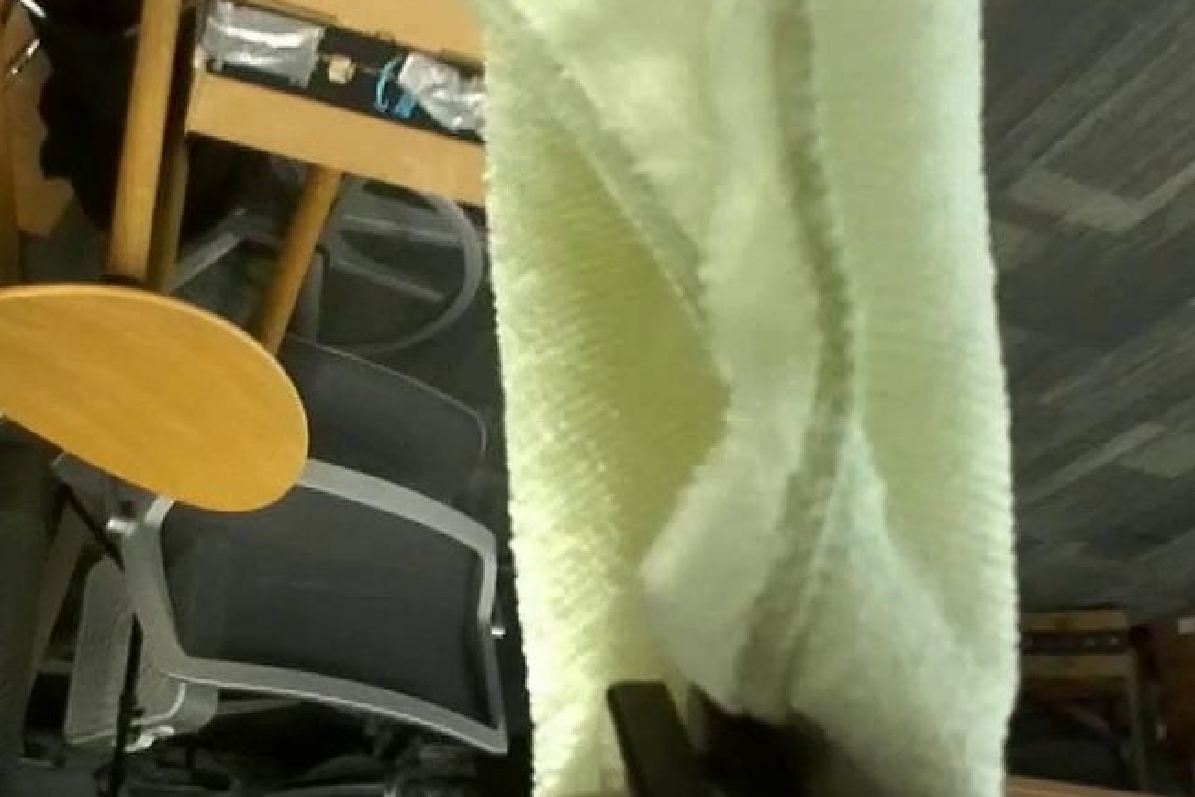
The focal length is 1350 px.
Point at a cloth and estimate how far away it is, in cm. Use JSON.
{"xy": [738, 190], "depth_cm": 14.7}
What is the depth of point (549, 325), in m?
0.17
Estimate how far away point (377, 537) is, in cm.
159.2
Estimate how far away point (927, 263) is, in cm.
14.3
